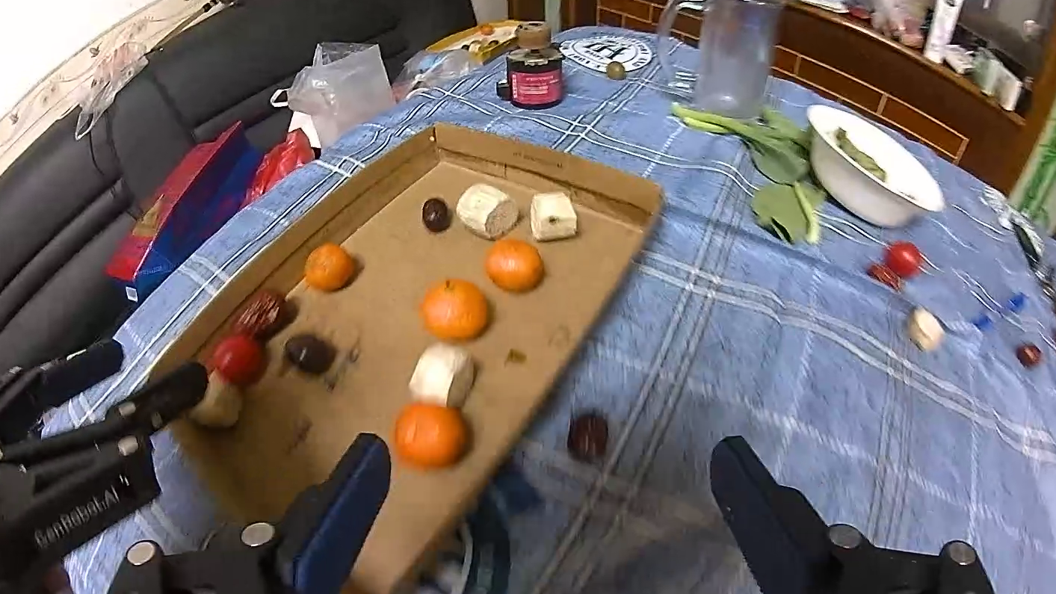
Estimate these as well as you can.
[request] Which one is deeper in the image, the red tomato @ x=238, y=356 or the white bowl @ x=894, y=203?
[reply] the white bowl
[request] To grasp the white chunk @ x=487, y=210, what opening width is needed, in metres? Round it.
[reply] 0.04 m
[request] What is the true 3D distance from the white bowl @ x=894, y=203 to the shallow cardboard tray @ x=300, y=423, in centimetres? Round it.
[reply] 45 cm
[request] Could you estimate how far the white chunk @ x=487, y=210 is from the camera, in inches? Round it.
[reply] 11 in
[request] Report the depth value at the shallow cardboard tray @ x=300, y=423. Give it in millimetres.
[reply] 221 mm
